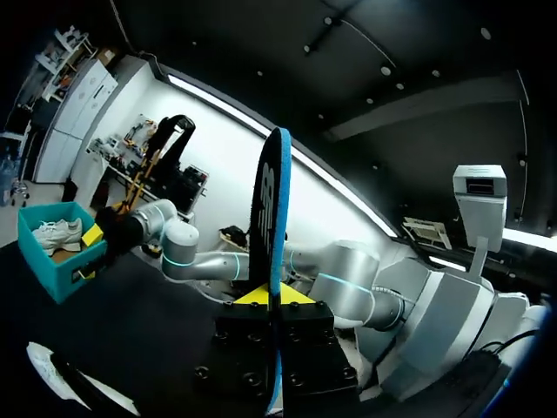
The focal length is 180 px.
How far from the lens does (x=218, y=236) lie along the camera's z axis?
3006mm

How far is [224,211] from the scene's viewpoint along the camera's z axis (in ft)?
9.827

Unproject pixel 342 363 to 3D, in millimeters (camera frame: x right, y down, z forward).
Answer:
(25, 57, 49)

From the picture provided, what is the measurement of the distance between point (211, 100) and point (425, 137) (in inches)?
129.87

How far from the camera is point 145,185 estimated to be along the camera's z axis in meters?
2.183

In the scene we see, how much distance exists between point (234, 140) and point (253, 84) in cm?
106.3

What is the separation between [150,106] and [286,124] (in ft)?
8.587

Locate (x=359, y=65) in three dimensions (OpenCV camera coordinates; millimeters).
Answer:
(945, -1705, 1448)

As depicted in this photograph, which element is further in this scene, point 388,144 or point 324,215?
point 324,215

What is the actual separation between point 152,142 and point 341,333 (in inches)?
173.63

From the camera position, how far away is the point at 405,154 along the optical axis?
2.332m

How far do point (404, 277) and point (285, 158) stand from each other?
0.571 metres

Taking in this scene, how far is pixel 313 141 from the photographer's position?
3.000 m

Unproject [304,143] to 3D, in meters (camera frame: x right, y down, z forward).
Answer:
(0.460, -1.192, 2.944)

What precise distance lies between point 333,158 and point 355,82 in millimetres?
1546

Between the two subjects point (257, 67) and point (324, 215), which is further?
point (324, 215)

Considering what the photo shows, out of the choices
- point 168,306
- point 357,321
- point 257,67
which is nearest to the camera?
point 357,321

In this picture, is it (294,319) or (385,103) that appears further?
(385,103)

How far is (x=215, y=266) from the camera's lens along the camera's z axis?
20.02 inches

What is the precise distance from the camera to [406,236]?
3.735 meters

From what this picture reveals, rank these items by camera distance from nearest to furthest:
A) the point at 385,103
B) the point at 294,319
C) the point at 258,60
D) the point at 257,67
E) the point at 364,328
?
the point at 294,319 < the point at 364,328 < the point at 385,103 < the point at 258,60 < the point at 257,67

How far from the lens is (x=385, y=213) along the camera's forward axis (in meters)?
3.653

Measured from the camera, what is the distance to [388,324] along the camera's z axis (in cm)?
37.1
